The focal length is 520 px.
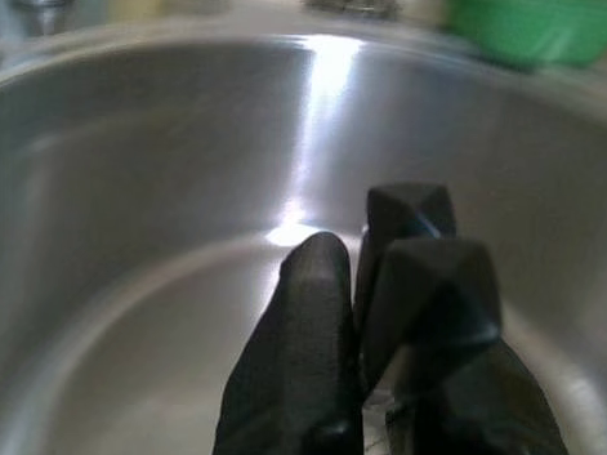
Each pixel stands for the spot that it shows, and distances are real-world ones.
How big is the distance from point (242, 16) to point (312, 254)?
31.3cm

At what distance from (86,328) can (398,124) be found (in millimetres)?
222

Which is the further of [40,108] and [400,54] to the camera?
[400,54]

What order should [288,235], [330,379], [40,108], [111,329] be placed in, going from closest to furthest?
[330,379] < [40,108] < [111,329] < [288,235]

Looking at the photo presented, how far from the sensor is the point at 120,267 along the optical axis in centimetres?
31.4

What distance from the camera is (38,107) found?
0.802 feet

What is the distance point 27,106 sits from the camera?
240 mm

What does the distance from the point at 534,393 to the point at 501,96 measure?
0.27 metres

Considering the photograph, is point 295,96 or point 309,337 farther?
point 295,96

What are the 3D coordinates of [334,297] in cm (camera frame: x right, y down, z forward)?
(0.4, 1.0, 7.3)

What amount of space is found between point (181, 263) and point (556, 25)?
277mm

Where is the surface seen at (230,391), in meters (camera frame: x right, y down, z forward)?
(-0.010, 0.022, 0.069)

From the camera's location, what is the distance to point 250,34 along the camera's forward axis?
0.33m

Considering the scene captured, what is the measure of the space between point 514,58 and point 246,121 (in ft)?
0.57

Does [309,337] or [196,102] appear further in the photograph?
[196,102]

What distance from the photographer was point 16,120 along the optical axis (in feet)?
0.77

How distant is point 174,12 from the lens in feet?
1.12

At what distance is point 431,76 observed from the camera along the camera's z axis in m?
0.32

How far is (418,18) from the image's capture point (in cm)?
37.5

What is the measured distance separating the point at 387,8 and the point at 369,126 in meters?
0.11

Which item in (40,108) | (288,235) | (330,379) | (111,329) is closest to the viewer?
(330,379)

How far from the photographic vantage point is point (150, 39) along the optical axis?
0.30m

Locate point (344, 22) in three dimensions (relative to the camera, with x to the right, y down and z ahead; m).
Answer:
(0.028, -0.142, 0.355)
